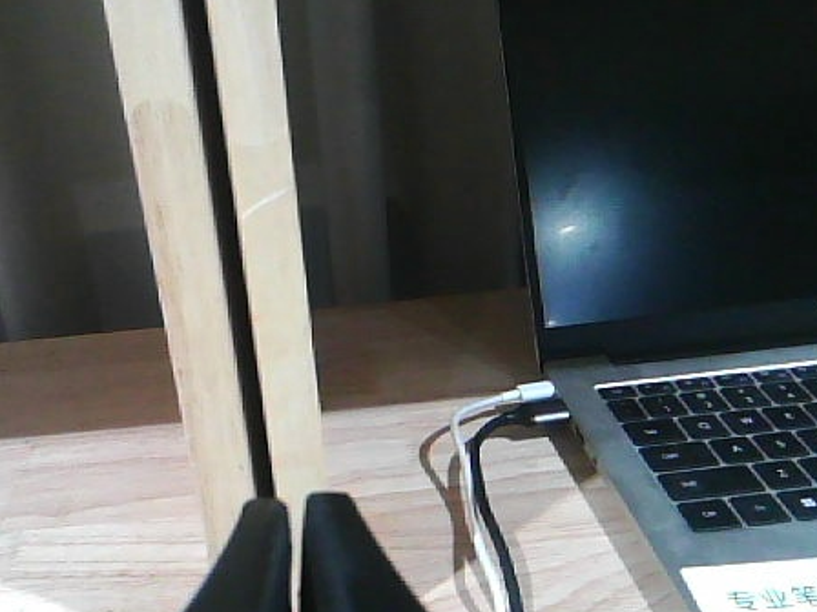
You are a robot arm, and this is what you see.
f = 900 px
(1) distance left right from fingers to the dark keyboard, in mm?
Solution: 209 millimeters right
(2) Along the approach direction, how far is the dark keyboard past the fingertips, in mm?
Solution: 237 millimeters
